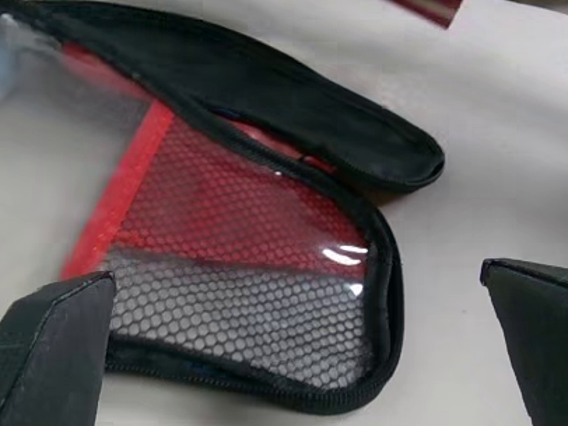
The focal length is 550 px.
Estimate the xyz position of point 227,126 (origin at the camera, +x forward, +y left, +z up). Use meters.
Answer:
(0.250, 0.026, 0.039)

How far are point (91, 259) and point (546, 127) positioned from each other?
0.973 ft

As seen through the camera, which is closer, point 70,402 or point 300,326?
point 70,402

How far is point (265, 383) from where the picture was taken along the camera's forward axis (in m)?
0.163

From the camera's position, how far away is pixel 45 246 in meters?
0.191

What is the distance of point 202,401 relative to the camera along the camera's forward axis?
15.6 centimetres

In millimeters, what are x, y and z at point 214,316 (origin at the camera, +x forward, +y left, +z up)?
(180, 23, -34)

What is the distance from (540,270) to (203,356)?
105mm

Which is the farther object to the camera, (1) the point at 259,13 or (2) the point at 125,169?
(1) the point at 259,13

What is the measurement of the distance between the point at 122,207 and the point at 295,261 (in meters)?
0.068

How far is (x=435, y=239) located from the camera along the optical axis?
0.241 metres

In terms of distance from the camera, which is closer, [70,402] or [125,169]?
[70,402]

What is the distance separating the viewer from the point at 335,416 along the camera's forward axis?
16.2 centimetres

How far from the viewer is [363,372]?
176 mm

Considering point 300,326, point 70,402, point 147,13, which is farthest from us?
point 147,13

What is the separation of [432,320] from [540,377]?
11.6 cm

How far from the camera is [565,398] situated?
3.18 inches

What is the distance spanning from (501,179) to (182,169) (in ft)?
0.555

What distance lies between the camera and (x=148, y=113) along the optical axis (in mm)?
247

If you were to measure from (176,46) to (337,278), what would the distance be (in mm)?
191

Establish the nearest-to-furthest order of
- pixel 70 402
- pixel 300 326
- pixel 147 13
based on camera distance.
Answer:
pixel 70 402 → pixel 300 326 → pixel 147 13

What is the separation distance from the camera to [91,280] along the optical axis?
3.66 inches

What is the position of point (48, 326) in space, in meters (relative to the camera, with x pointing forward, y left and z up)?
(0.071, 0.031, -0.015)
